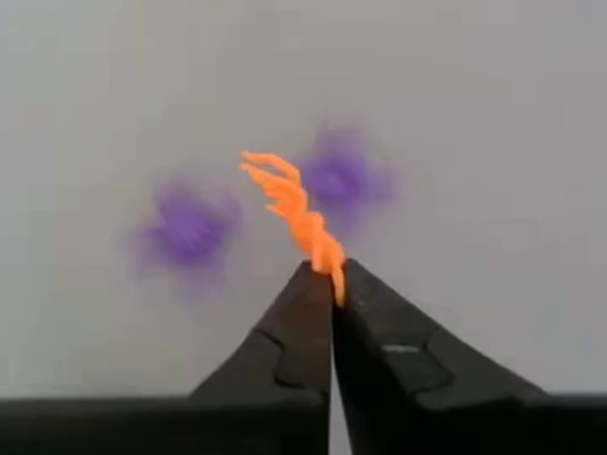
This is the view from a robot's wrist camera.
<question>What's the camera depth reading for point (x=110, y=200), in cm?</question>
<answer>15</answer>
<question>depth of point (x=50, y=195)
Measure in cm.</question>
<answer>15</answer>
<question>What's the distance to point (x=581, y=69) from the camera position, in cm?</question>
<answer>16</answer>
<question>Tell me the distance from the camera to point (x=389, y=177). Measure in cm.</question>
<answer>15</answer>
<question>Estimate depth: point (x=562, y=365). Measure in cm.</question>
<answer>14</answer>
<question>How far away from the viewer does point (x=499, y=334) sit, in cm?</question>
<answer>15</answer>
